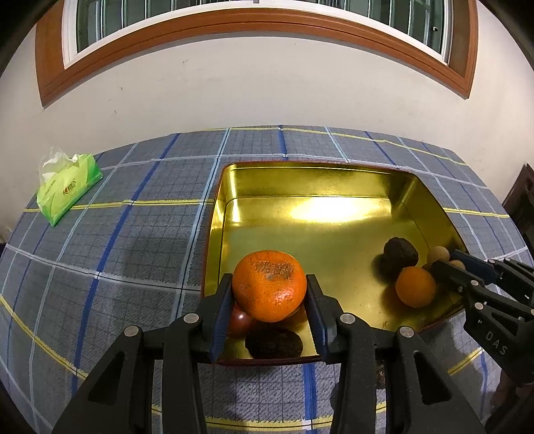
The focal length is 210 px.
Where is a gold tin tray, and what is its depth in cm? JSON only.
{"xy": [317, 213], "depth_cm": 22.1}
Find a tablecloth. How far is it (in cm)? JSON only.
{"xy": [133, 253], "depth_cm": 18.1}
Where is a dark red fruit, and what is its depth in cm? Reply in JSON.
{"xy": [239, 321], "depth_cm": 12.3}
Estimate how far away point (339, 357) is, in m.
0.064
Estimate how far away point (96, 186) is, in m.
0.263
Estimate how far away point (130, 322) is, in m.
0.134
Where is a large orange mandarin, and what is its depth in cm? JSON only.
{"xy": [268, 285], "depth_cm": 9.6}
